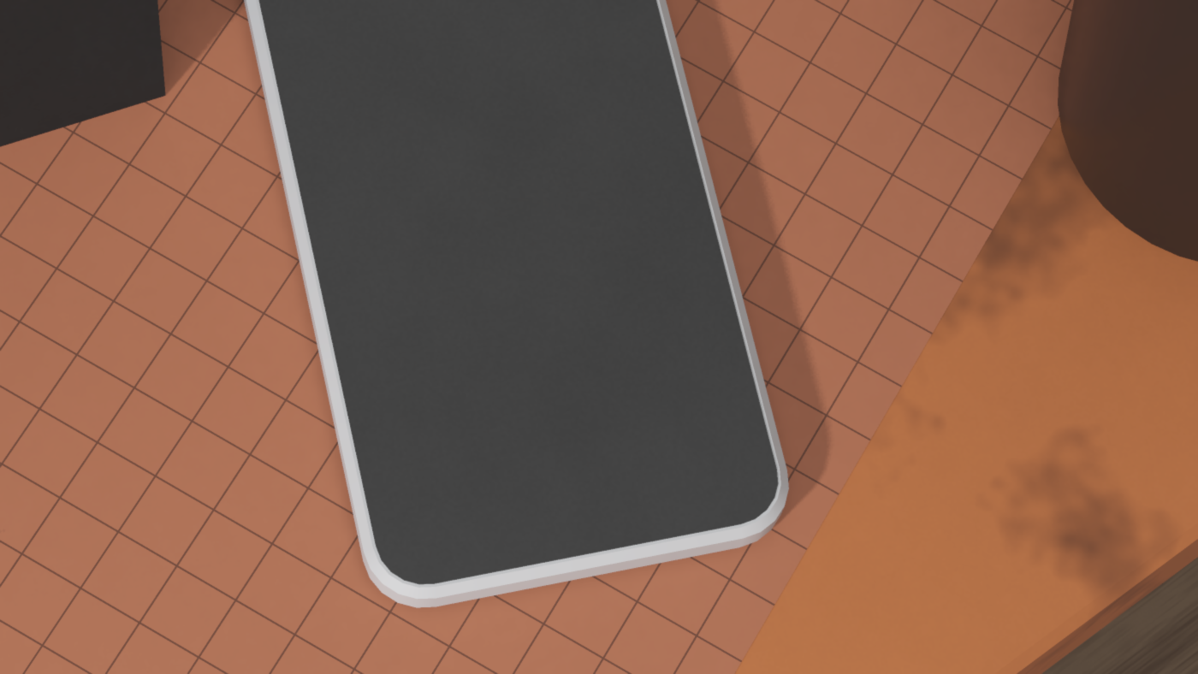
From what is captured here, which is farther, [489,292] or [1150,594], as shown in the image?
[1150,594]

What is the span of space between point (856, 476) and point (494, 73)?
0.094 m

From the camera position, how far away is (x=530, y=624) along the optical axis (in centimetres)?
58.1

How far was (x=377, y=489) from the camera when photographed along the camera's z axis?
57.8 centimetres

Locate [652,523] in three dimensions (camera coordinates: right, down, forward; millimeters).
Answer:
(9, 31, 580)

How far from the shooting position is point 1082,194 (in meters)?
0.617

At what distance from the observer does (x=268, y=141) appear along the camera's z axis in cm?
60.8

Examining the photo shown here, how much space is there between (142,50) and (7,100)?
24 millimetres

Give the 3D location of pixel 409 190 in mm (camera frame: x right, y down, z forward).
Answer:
(-32, -25, 598)

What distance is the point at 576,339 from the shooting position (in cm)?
59.1

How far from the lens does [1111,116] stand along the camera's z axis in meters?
0.585

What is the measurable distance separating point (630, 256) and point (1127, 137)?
8.6cm

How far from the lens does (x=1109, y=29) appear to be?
56.4cm

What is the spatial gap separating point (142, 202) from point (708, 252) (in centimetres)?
9.8

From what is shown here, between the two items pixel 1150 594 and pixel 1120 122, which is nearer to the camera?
pixel 1120 122

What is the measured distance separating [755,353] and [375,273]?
2.59 inches

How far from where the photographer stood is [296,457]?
1.929 ft

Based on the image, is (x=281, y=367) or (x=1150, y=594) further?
(x=1150, y=594)

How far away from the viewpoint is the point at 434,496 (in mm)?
579

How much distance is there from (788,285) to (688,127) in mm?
32

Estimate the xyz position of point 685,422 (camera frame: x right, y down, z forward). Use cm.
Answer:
(1.5, 1.4, 58.7)
